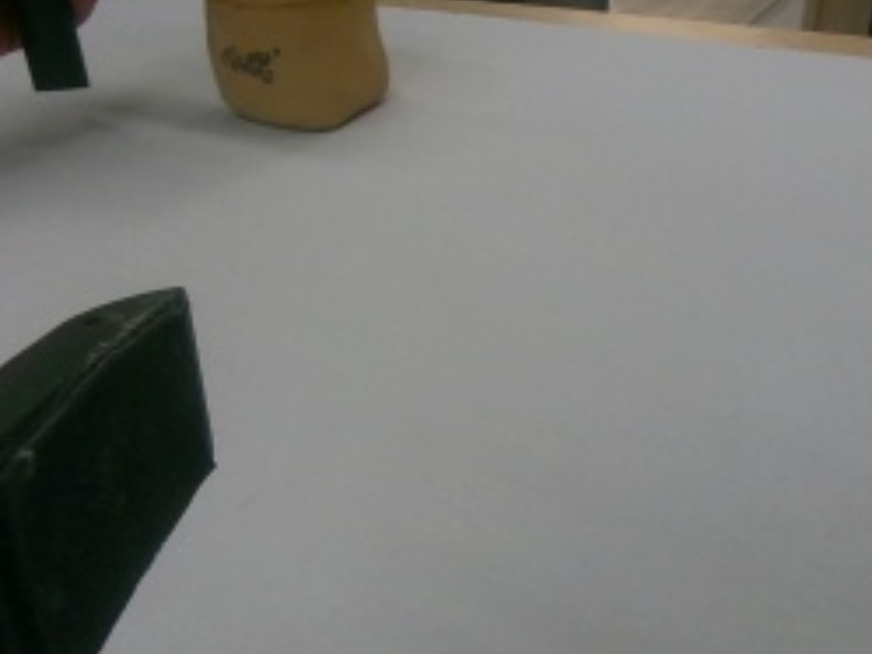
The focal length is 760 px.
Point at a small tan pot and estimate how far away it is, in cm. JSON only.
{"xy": [299, 61], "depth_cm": 34.1}
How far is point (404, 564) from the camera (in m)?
0.17
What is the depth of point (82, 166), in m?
0.35
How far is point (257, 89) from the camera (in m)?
0.35
